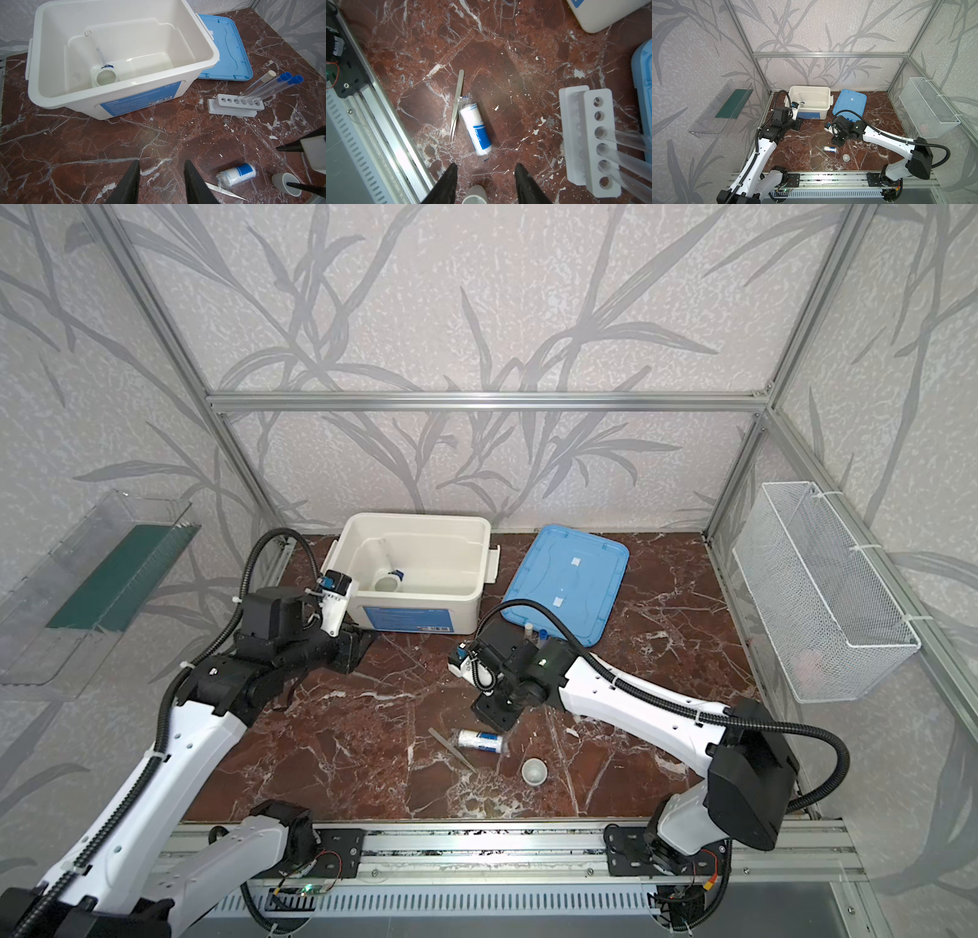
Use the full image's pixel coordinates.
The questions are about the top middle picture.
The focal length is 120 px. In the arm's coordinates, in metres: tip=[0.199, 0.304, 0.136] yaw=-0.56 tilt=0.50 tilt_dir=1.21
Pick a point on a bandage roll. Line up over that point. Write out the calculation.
Bandage roll: at (477, 128)
Going straight down, the gripper lands at: (490, 132)
Gap right in the picture ≈ -0.020 m
Gap up in the picture ≈ 0.012 m
Picture right, in the arm's axes = (cos(yaw), sin(yaw)) = (cos(-0.56), sin(-0.56)) = (0.847, -0.531)
Picture up, in the arm's axes = (-sin(yaw), cos(yaw)) = (0.531, 0.847)
Move = gap right × picture right + gap up × picture up = -0.020 × (0.847, -0.531) + 0.012 × (0.531, 0.847) = (-0.011, 0.021) m
Target = tip + move = (0.199, 0.304) + (-0.011, 0.021) = (0.188, 0.325) m
Distance to move = √((-0.011)² + 0.021²) = 0.024 m
Lined up already (within 0.02 m)? 0.024 ≥ 0.02, so no
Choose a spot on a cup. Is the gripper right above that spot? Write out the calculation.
Cup: at (474, 194)
Going straight down, the gripper lands at: (490, 132)
Gap right in the picture ≈ -0.024 m
Gap up in the picture ≈ -0.089 m
Picture right, in the arm's axes = (cos(yaw), sin(yaw)) = (cos(-0.56), sin(-0.56)) = (0.847, -0.531)
Picture up, in the arm's axes = (-sin(yaw), cos(yaw)) = (0.531, 0.847)
Move = gap right × picture right + gap up × picture up = -0.024 × (0.847, -0.531) + (-0.089) × (0.531, 0.847) = (-0.068, -0.063) m
Target = tip + move = (0.199, 0.304) + (-0.068, -0.063) = (0.131, 0.241) m
Distance to move = √((-0.068)² + (-0.063)²) = 0.093 m
Lined up (within 0.02 m)? 0.093 ≥ 0.02, so no
